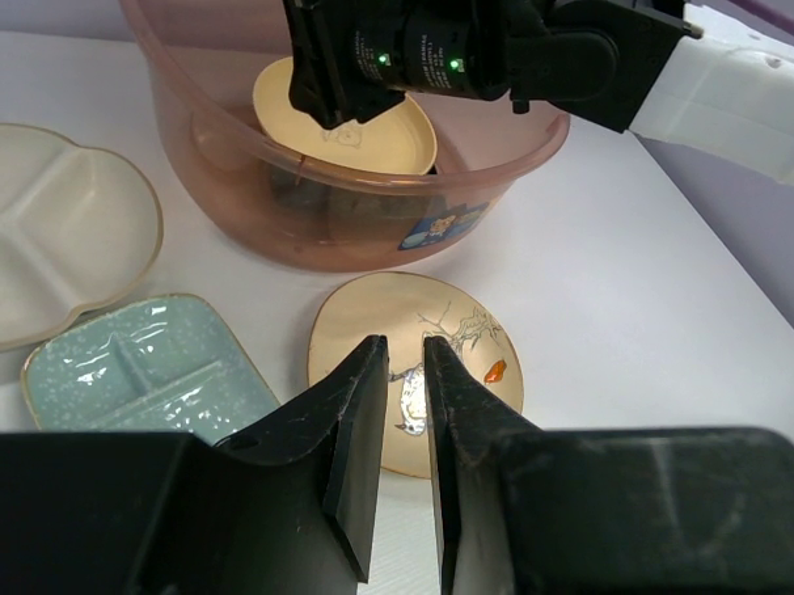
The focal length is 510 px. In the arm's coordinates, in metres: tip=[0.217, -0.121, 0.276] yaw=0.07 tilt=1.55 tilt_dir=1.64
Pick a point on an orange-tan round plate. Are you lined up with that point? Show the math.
Orange-tan round plate: at (406, 307)
Where the gripper would land if it went straight down: (278, 538)
Error right in the picture ≈ 0.086 m
Error up in the picture ≈ 0.210 m
Picture right, in the arm's axes = (cos(yaw), sin(yaw)) = (cos(0.07), sin(0.07)) = (0.998, 0.070)
Picture up, in the arm's axes = (-sin(yaw), cos(yaw)) = (-0.070, 0.998)
Move = error right * picture right + error up * picture up = 0.086 * (0.998, 0.070) + 0.210 * (-0.070, 0.998) = (0.071, 0.216) m
Target = tip + move = (0.217, -0.121) + (0.071, 0.216) = (0.288, 0.095) m
Distance to move = sqrt(0.071^2 + 0.216^2) = 0.227 m
Lined up (within 0.02 m)? 0.227 >= 0.02, so no
